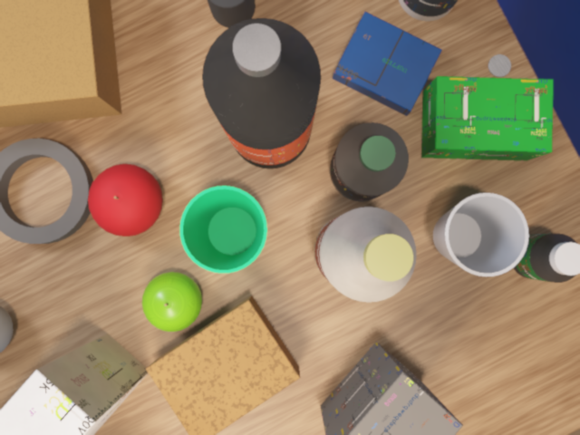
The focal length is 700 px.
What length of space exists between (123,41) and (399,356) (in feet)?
1.469

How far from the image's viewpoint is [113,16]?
2.468 ft

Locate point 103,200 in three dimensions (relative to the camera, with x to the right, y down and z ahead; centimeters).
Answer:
(-18.1, -1.6, 67.9)

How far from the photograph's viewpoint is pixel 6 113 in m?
0.685

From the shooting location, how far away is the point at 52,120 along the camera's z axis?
2.433 feet

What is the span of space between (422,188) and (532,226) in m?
0.124

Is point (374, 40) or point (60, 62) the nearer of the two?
point (60, 62)

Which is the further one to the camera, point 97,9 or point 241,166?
point 241,166

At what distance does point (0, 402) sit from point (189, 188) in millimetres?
301

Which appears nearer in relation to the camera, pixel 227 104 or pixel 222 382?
pixel 227 104

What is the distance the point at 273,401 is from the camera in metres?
0.738

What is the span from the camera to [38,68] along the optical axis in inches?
25.71

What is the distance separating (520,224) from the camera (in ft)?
2.106

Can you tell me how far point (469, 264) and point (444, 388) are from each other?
0.143 meters

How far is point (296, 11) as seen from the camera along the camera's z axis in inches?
29.63

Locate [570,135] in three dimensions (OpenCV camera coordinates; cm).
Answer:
(56.1, -16.4, 139.7)

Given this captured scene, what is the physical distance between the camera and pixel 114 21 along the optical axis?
0.752 meters
